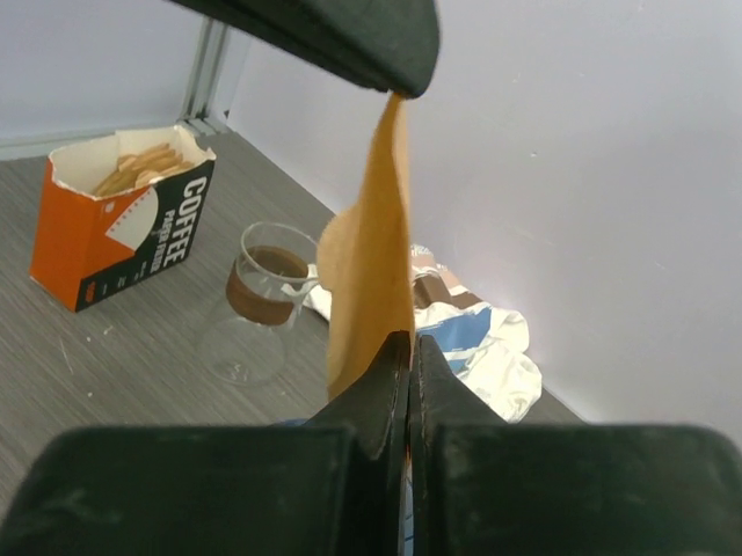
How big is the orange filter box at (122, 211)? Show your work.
Real span ≈ 15.0 cm
Endpoints: (108, 295), (136, 129)
Span in the image = √((136 − 108)² + (295 − 129)²) = 168 px
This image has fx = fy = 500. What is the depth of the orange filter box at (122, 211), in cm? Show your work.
Depth = focal length × real span ÷ span in the image = 500 × 15.0 ÷ 168 = 44.6 cm
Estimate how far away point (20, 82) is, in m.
0.58
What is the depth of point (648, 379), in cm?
62.9
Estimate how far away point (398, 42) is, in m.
0.08
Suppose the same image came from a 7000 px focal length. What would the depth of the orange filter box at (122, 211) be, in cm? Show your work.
Depth = focal length × real span ÷ span in the image = 7000 × 15.0 ÷ 168 = 625.0 cm
